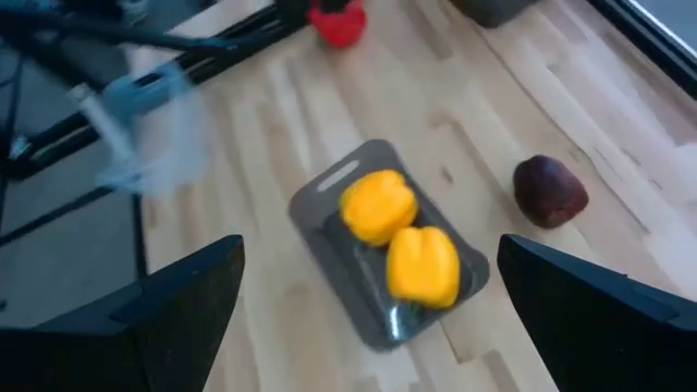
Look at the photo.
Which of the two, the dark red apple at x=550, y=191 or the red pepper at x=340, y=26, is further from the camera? the red pepper
